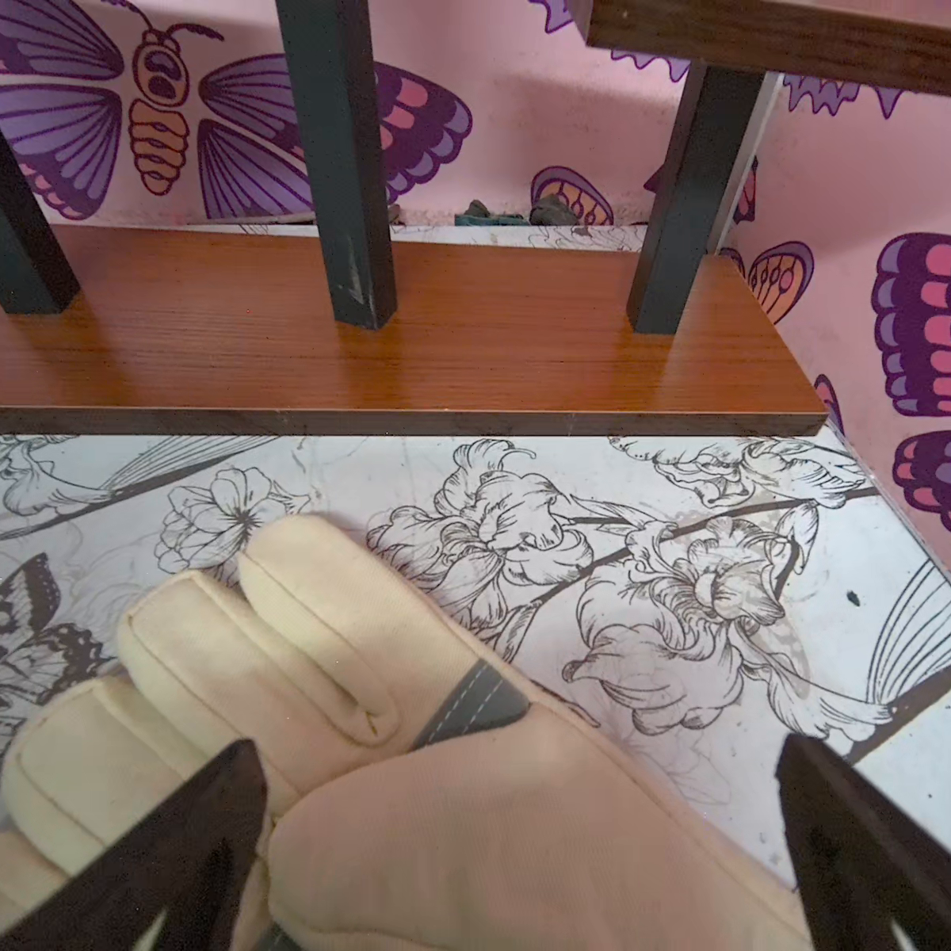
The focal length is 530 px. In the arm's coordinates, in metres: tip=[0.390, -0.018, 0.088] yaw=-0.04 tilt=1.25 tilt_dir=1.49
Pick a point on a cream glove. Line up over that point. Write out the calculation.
Cream glove: pixel (476, 822)
Spot straight below the gripper: (503, 851)
Error right in the image ≈ -0.007 m
Error up in the image ≈ 0.006 m
Image right, in the arm's axes = (cos(yaw), sin(yaw)) = (cos(-0.04), sin(-0.04)) = (0.999, -0.040)
Image up, in the arm's axes = (-sin(yaw), cos(yaw)) = (0.040, 0.999)
Move = error right × image right + error up × image up = -0.007 × (0.999, -0.040) + 0.006 × (0.040, 0.999) = (-0.007, 0.006) m
Goal = tip + move = (0.390, -0.018) + (-0.007, 0.006) = (0.383, -0.012) m
Length of the move = √((-0.007)² + 0.006²) = 0.009 m
Already lined up (within 0.02 m)? 0.009 < 0.02, so yes
